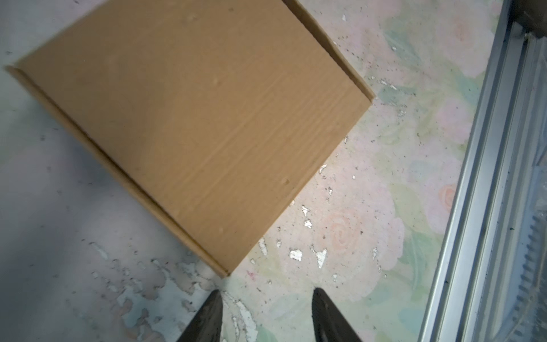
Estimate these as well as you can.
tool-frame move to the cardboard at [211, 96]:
left: 3 centimeters, up: 8 centimeters, forward: 7 centimeters
